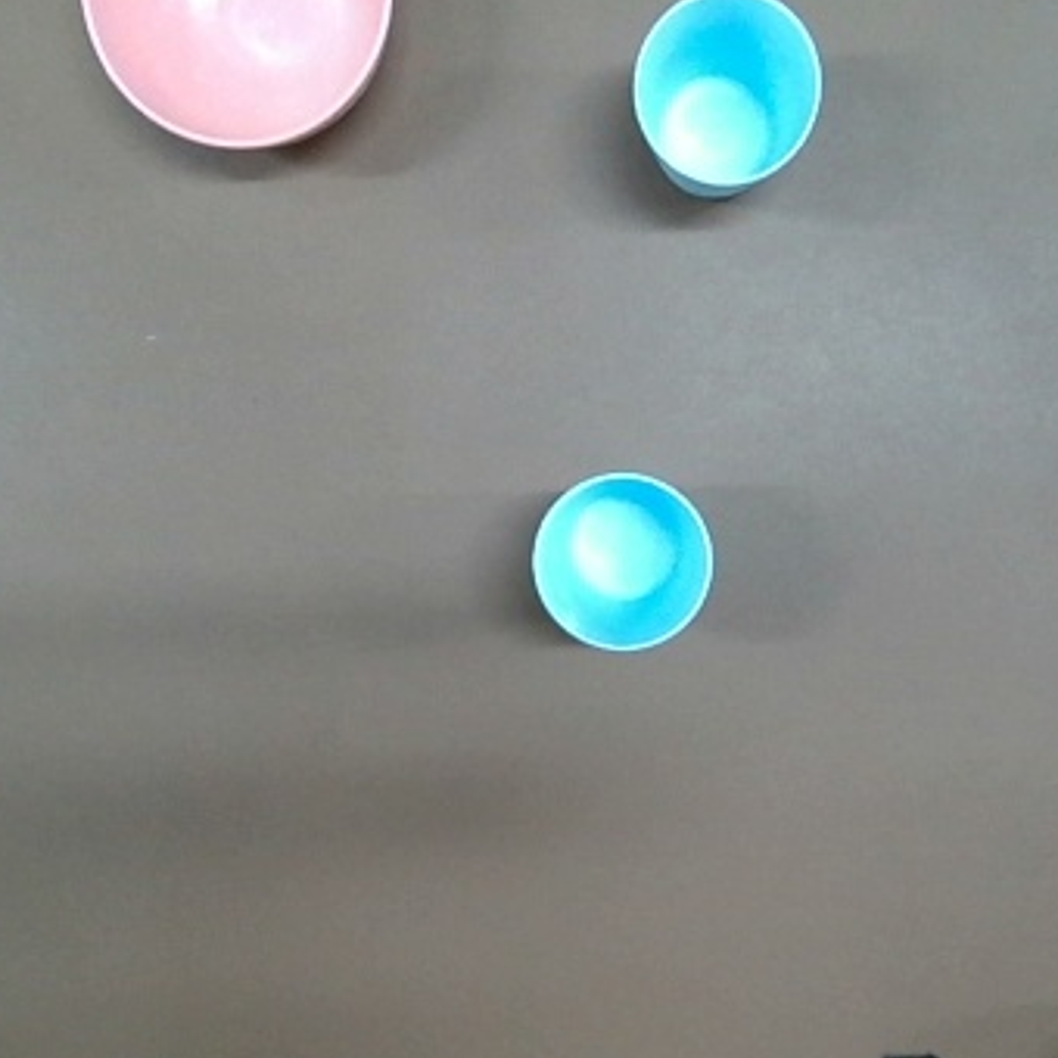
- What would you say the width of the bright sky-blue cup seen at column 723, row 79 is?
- 8.1 cm
